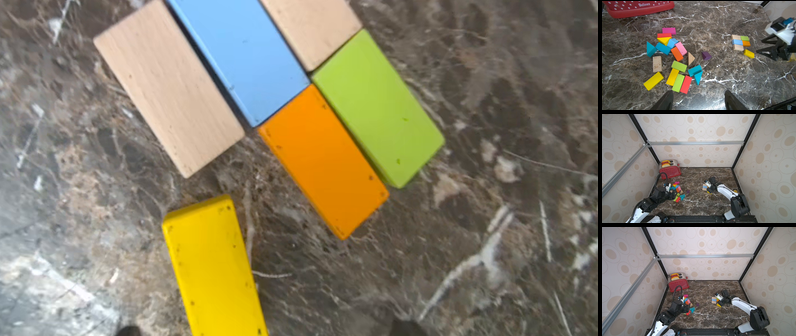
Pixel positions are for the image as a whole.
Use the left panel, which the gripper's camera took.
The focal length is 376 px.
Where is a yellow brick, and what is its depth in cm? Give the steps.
Location: (213, 281)
Endpoints: (179, 292), (251, 273)
Size in the image = √((251 - 179)² + (292 - 273)²) = 74 px
Real size ≈ 2.9 cm
Depth = focal length · real size / size in the image = 376 · 2.9 / 74 = 14.7 cm
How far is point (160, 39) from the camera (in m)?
0.142
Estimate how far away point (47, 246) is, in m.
0.151
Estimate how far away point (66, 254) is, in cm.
15.2
